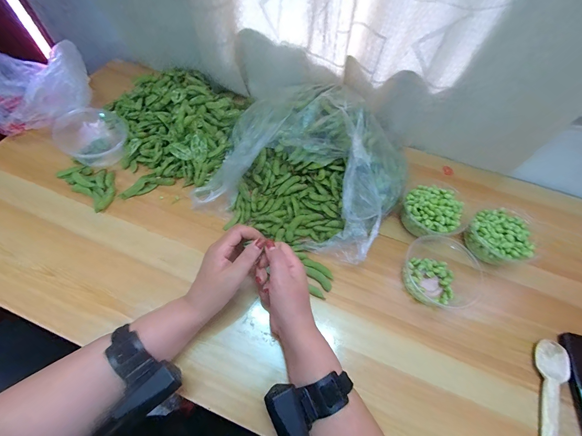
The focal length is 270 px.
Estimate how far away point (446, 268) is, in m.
0.424
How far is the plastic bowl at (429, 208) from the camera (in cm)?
48.8
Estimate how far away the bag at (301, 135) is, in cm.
49.1
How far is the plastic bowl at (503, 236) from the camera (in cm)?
48.0
